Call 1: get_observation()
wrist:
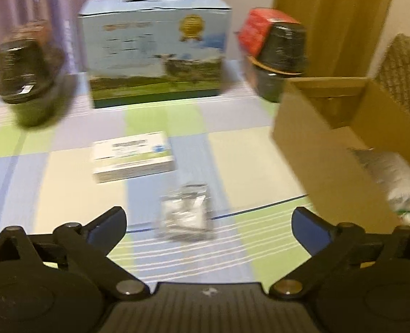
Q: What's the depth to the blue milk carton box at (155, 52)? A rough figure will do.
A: 45 centimetres
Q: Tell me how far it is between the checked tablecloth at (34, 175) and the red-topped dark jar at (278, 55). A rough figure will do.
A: 49 centimetres
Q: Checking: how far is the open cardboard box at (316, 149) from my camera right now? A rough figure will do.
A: 36 centimetres
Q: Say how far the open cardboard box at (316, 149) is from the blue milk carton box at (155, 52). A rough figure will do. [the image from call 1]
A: 32 centimetres
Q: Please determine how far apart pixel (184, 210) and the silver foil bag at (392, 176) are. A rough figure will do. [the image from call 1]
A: 28 centimetres
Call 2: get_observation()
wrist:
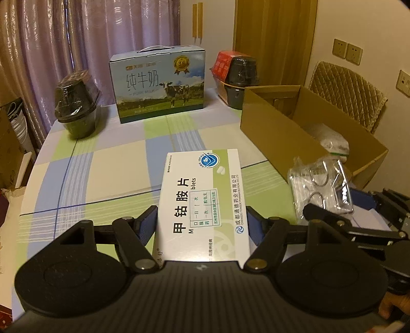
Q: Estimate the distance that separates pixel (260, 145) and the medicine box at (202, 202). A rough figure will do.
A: 34 centimetres
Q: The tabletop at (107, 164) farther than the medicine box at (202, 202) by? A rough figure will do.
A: 27 centimetres
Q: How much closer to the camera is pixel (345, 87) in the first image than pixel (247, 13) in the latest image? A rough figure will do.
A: 13 centimetres
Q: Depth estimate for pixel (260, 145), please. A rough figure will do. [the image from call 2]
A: 45 centimetres
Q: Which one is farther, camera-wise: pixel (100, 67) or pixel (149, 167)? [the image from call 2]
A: pixel (100, 67)
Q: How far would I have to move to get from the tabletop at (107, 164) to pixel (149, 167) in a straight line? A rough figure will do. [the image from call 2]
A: 10 centimetres
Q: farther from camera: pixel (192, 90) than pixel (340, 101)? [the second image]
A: no
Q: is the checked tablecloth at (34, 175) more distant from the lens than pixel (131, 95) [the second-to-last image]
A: no
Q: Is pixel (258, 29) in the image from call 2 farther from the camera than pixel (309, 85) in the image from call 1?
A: yes
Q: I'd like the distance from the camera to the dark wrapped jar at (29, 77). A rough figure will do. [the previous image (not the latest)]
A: 37 centimetres
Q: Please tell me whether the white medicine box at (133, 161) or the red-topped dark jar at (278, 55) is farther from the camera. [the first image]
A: the red-topped dark jar
